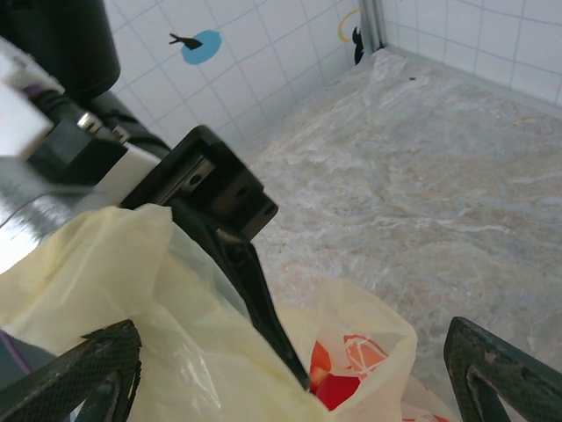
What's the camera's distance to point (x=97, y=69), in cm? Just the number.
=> 15.2
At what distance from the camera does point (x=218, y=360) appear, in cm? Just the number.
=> 10.6
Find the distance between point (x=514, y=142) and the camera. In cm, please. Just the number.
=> 50.9
